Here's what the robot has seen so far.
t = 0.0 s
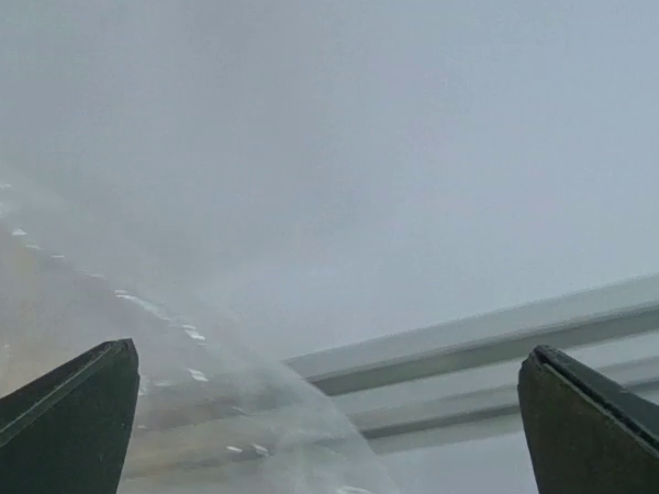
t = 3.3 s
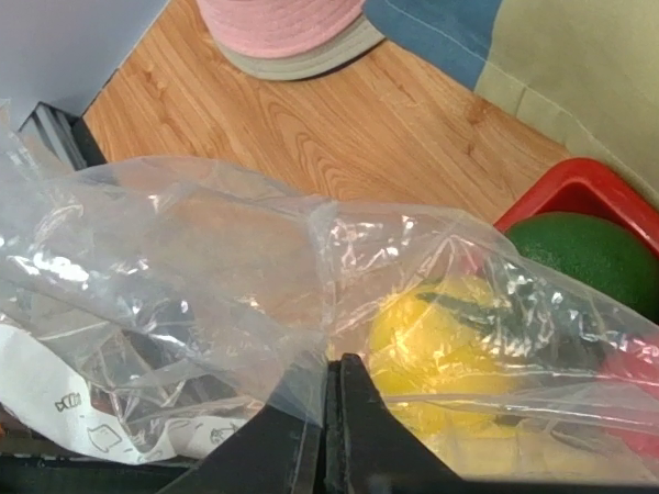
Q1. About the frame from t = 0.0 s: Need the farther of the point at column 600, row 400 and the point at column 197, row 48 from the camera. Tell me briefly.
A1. It would be the point at column 197, row 48.

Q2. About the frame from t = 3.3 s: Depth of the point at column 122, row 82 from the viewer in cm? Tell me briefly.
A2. 70.0 centimetres or so.

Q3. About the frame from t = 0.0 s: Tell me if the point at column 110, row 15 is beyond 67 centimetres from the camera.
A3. no

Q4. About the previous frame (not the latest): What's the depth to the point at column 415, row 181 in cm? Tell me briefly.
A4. It's about 27.2 centimetres away.

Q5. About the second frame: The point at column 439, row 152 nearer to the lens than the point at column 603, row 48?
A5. no

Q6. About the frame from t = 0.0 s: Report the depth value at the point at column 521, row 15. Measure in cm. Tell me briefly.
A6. The camera is 23.6 centimetres from the point at column 521, row 15.

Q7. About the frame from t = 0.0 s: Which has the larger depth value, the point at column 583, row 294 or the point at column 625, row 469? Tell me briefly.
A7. The point at column 583, row 294.

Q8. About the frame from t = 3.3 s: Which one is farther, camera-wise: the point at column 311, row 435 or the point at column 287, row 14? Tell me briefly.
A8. The point at column 287, row 14, by depth.

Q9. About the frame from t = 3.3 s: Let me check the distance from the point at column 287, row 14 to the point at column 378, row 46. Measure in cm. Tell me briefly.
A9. They're about 7.2 centimetres apart.

